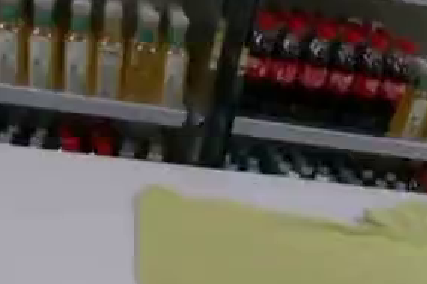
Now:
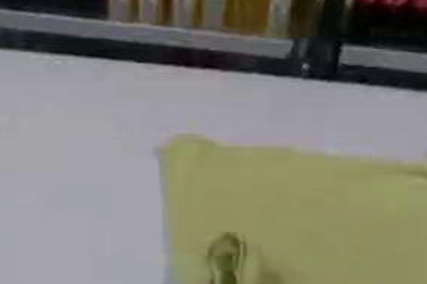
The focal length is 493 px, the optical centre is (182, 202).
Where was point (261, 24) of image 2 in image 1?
[156, 94]
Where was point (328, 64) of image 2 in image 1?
[221, 134]
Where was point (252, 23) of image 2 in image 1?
[147, 92]
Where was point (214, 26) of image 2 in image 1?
[109, 93]
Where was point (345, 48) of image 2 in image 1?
[238, 119]
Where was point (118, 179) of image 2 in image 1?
out of view
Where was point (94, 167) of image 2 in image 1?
out of view
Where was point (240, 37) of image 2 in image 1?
[134, 106]
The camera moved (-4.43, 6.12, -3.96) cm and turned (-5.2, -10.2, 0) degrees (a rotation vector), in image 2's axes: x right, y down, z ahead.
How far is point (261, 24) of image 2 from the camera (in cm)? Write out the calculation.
In image 1: (156, 94)
Lens distortion: small
With the camera's turn undone = (156, 94) rotated by (5.2, 10.2, 0) degrees = (245, 45)
Disparity in y = 45 - 24 = 21 px
Pixels from centre = 45 - 202 = -157 px
Depth = (focal length × move down - pixels from centre × move ahead) / disparity = (493 × 6.12 - (-157) × (-3.96)) / 21 = (3017.16 - 621.72) / 21 = 2395.44 / 21 = 114.1 cm
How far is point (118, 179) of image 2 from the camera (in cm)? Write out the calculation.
In image 1: out of view, so can't triangulate
Estimated depth ≈ 39.4 cm
